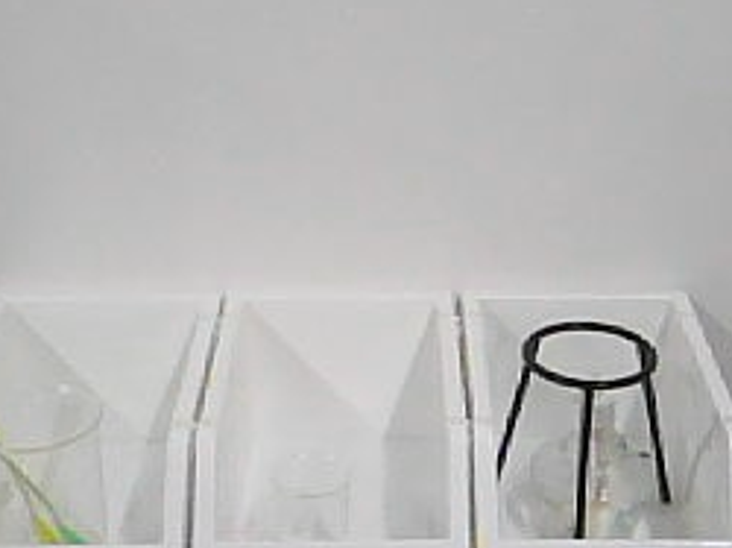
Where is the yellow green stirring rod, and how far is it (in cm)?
(48, 514), 90.3 cm
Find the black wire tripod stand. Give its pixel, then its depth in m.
(589, 353), 0.981 m
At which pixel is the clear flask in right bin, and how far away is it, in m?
(595, 479), 0.898 m
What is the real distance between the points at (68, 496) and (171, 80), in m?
0.278
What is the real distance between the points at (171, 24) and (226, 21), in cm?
3.5
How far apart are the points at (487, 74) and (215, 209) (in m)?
0.201
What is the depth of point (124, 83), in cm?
91.2
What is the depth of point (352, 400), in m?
0.997
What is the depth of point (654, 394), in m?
0.983
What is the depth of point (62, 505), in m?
0.928
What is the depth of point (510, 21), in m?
0.905
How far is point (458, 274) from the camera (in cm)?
97.6
